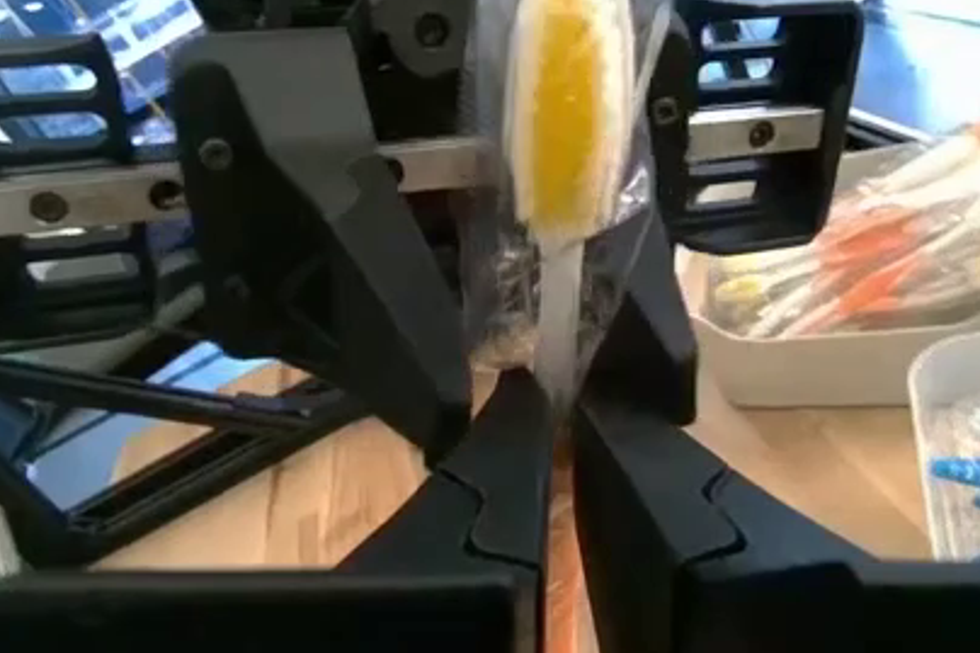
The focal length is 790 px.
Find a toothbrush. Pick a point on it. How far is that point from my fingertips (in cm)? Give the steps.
Where the fingertips would meet: pixel (568, 396), depth ≈ 10.9 cm
Toothbrush: pixel (568, 54), depth ≈ 8.2 cm
Forward = object depth − fingertip depth = 8.2 − 10.9 = -2.7 cm
Right of the fingertips ≈ -0.3 cm
Down from the fingertips ≈ -4.0 cm
Distance = √(forward² + right² + down²) = √((-2.7)² + (-0.3)² + (-4.0)²) = 4.8 cm
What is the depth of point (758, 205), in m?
0.19
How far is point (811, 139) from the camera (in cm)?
17.5
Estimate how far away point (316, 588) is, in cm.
3.5
